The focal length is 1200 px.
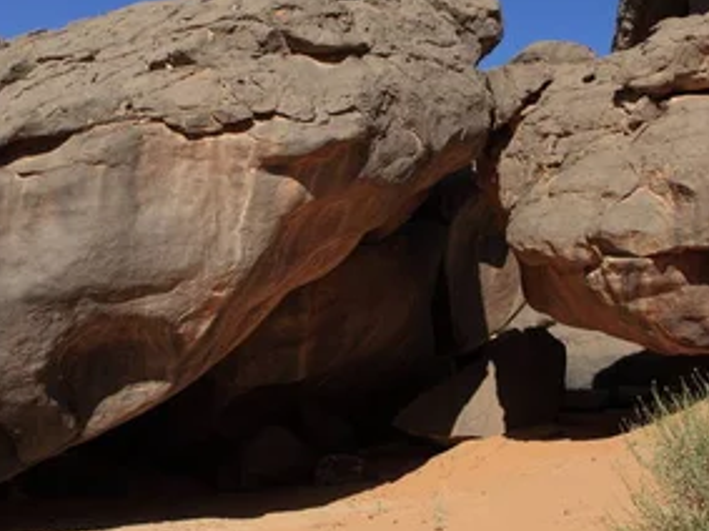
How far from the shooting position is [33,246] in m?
7.42

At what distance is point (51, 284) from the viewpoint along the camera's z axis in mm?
7366

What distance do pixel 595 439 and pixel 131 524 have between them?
339cm

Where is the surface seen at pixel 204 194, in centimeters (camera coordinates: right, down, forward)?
(-95, -45, 755)

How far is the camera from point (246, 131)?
7.56 meters

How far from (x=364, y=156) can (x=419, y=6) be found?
63.4 inches

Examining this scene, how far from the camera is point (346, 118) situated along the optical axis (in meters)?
7.66

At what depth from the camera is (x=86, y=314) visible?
7.48 m

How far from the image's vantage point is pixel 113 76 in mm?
7833

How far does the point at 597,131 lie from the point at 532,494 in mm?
2915

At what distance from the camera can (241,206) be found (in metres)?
7.57

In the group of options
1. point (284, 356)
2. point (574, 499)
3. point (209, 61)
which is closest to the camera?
point (574, 499)

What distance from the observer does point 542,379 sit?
10.3m

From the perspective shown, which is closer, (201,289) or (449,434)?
(201,289)

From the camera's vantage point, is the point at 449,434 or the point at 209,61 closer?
the point at 209,61

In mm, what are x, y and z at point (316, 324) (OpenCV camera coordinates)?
(-312, 485, 9972)

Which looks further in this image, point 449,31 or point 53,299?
point 449,31

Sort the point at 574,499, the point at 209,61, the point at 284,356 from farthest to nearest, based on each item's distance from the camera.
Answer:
1. the point at 284,356
2. the point at 209,61
3. the point at 574,499

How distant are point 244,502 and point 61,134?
3.43 metres

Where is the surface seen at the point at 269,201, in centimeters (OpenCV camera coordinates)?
(-54, -41, 761)

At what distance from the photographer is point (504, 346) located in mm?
10596

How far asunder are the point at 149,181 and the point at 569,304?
3.21 m

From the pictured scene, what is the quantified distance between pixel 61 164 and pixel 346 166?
182 centimetres
